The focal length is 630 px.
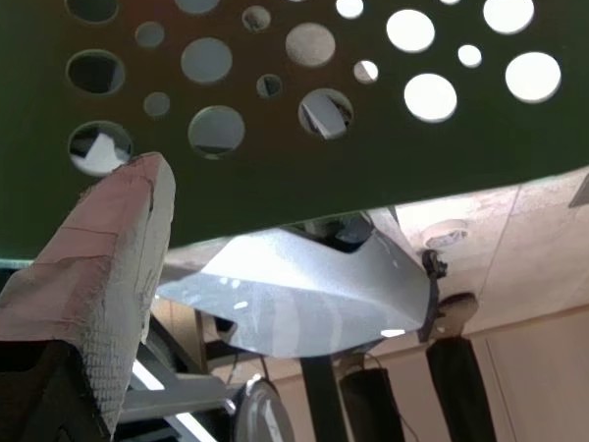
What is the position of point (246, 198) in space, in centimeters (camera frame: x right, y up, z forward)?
(-1.6, 0.8, 22.0)

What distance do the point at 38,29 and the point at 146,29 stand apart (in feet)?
0.123

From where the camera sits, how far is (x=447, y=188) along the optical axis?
0.701 ft

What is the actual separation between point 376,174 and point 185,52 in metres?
0.085

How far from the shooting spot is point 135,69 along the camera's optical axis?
237 millimetres

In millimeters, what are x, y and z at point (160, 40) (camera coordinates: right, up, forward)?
(-49, 67, 240)

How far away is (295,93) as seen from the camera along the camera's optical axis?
228 mm

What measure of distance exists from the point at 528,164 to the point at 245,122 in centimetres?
10.0

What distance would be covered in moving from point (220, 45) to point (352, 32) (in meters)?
0.049

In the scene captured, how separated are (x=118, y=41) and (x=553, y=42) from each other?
15.9 cm

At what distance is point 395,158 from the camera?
21.9 centimetres

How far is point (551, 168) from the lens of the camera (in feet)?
0.683

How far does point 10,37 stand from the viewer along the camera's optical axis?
0.233 m

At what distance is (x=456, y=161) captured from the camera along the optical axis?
0.709 feet

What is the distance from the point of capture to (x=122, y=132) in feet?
0.757

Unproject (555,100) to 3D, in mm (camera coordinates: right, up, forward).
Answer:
(91, 42, 211)

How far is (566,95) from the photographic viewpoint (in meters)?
0.211

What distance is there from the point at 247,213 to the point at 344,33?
75 millimetres
